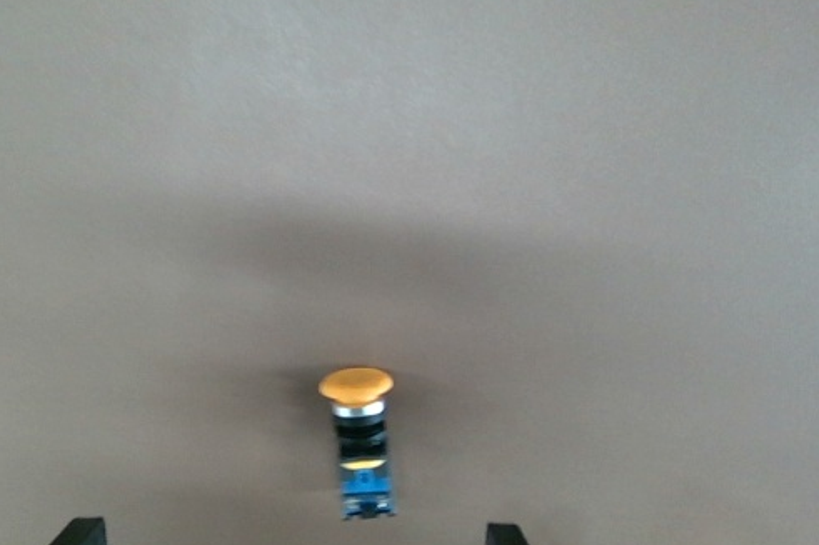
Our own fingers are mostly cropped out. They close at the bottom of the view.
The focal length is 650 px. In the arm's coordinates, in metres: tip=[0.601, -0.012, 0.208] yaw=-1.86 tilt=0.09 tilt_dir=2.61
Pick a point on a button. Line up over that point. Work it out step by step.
Button: at (357, 442)
Going straight down, the gripper lands at: (329, 336)
Offset right in the picture ≈ 0.015 m
Offset up in the picture ≈ -0.053 m
Picture right, in the arm's axes = (cos(yaw), sin(yaw)) = (cos(-1.86), sin(-1.86)) = (-0.285, -0.958)
Picture up, in the arm's axes = (-sin(yaw), cos(yaw)) = (0.958, -0.285)
Move = offset right × picture right + offset up × picture up = 0.015 × (-0.285, -0.958) + (-0.053) × (0.958, -0.285) = (-0.055, 0.001) m
Target = tip + move = (0.601, -0.012) + (-0.055, 0.001) = (0.546, -0.011) m
Length of the move = √((-0.055)² + 0.001²) = 0.055 m
Lined up already (within 0.02 m)? 0.055 ≥ 0.02, so no
